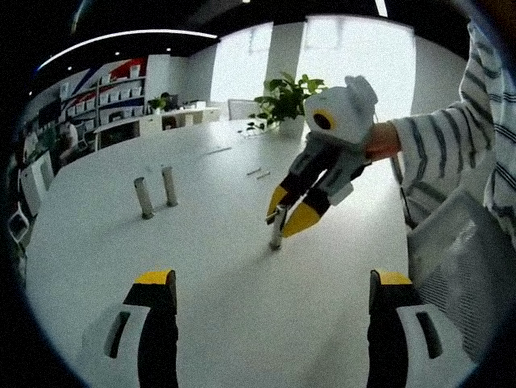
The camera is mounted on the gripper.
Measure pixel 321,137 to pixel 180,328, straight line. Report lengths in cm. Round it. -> 26
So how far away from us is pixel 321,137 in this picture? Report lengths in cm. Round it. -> 20
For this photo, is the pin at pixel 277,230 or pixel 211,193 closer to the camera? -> pin at pixel 277,230
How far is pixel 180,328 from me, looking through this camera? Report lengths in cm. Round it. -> 11
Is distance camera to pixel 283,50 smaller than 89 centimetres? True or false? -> false
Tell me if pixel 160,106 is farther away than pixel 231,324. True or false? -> true
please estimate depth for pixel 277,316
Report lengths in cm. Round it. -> 14
